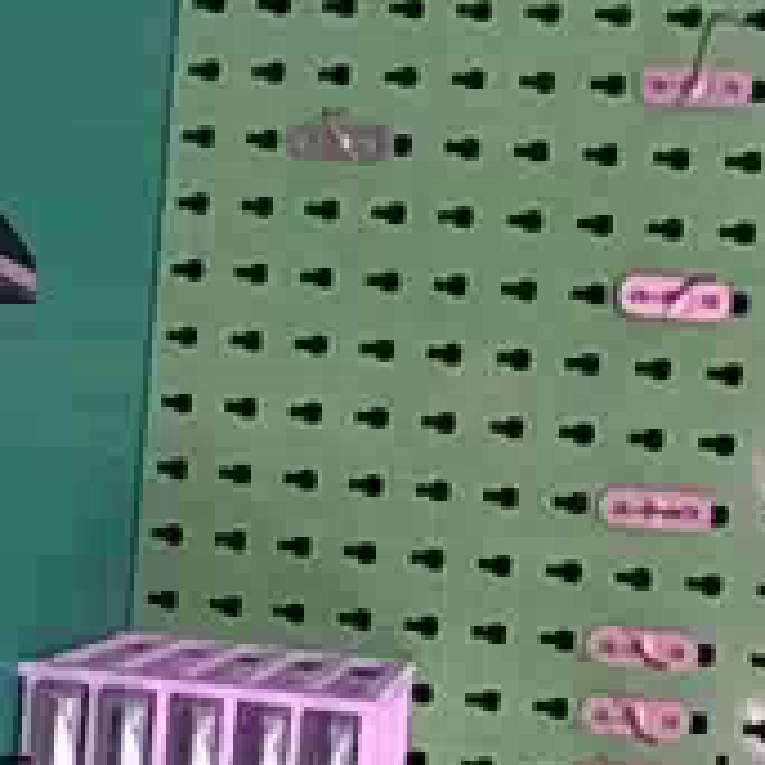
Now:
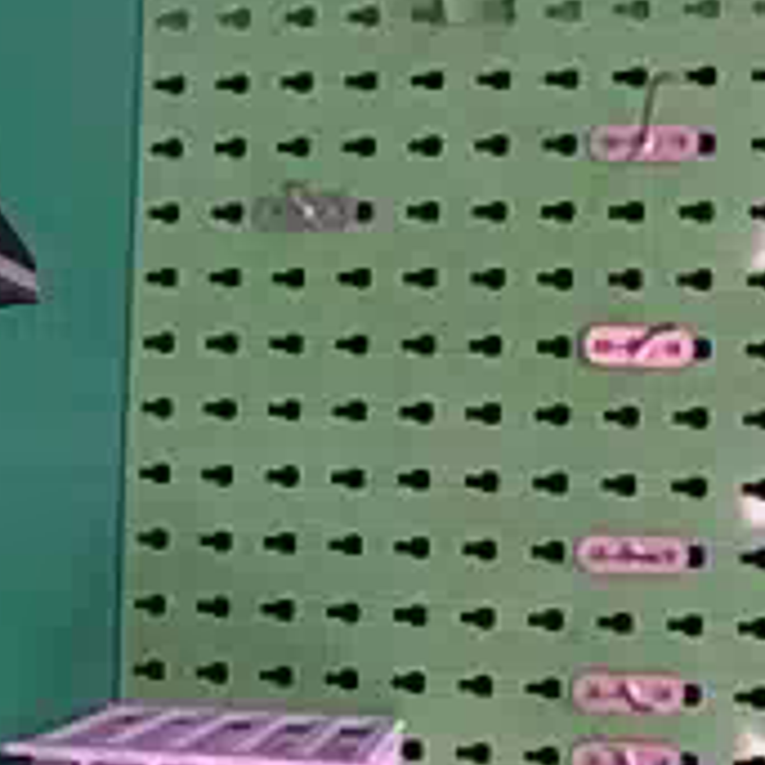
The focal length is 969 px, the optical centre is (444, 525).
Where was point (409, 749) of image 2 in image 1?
[419, 692]
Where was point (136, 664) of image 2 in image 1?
[150, 592]
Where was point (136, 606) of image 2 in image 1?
[153, 535]
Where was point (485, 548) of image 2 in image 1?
[506, 495]
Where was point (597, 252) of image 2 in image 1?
[638, 199]
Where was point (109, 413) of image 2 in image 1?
[134, 342]
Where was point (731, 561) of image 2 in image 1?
[755, 523]
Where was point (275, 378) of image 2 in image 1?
[303, 311]
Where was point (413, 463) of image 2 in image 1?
[439, 405]
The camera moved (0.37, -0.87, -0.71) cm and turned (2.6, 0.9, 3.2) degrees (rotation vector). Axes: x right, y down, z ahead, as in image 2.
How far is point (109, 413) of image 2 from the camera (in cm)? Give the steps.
Match in image 1: (134, 342)
Lens distortion: small
Corrected for the turn = (134, 342) rotated by (-2.6, -0.9, -3.2) degrees = (111, 404)
Disparity in y = 404 − 413 = -9 px, too small to triangulate
Depth by eye ≈ 71.0 cm
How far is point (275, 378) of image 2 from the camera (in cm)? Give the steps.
Match in image 1: (303, 311)
Lens distortion: small
Corrected for the turn = (303, 311) rotated by (-2.6, -0.9, -3.2) degrees = (278, 365)
Disparity in y = 365 − 378 = -13 px
Pixels from centre = 365 − 525 = -160 px
Depth = (focal length × move down − pixels from centre × move ahead) ÷ disparity = (969 × (-0.87) − (-160) × (-0.71)) ÷ (-13) = (-843.03 − 113.6) ÷ (-13) = -956.63 ÷ (-13) = 73.6 cm
